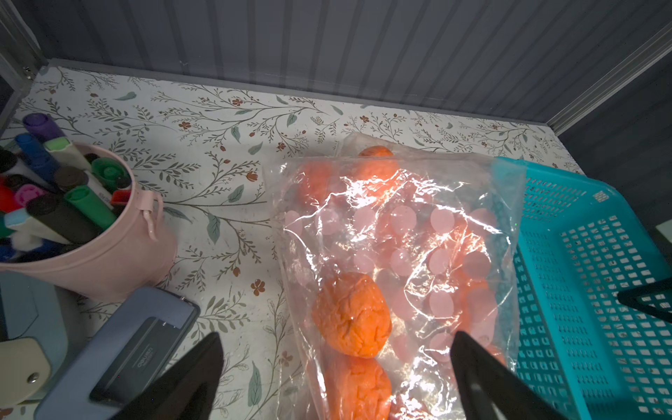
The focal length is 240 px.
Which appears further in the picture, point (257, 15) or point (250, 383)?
point (257, 15)

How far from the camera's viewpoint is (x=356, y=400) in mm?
165

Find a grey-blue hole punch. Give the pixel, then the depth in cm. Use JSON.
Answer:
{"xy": [119, 349], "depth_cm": 19.0}

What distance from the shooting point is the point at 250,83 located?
1.504 feet

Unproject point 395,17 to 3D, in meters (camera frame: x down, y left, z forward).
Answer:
(-0.312, -0.103, 0.409)

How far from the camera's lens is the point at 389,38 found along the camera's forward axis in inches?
17.25

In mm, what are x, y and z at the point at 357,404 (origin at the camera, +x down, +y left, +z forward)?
(127, -15, 164)

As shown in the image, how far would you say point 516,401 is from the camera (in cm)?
6.2

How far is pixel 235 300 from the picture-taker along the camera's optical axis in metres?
0.267

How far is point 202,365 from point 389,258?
0.517ft

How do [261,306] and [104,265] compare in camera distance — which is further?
[261,306]

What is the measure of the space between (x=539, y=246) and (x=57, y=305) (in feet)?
2.169

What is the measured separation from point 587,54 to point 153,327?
3.061ft

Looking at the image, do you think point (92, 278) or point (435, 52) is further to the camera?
point (435, 52)

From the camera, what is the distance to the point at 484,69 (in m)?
0.534

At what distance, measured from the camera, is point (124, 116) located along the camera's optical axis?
333mm

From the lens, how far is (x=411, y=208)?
0.221 meters

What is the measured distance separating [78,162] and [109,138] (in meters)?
0.196
